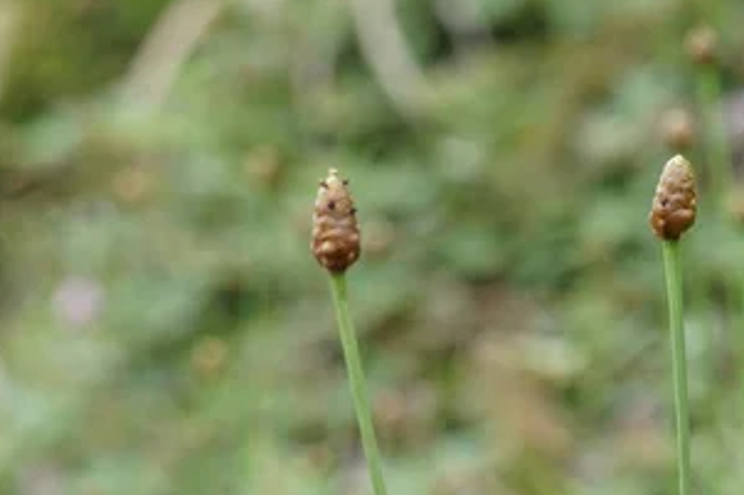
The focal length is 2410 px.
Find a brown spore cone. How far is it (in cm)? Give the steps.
Location: (336, 225)
Edge pixels: (331, 171), (338, 272)
Apparent size = √((338 - 331)² + (272 - 171)²) = 101 px
Actual size ≈ 1.5 cm
Depth = focal length · actual size / apparent size = 2410 · 1.5 / 101 = 35.8 cm
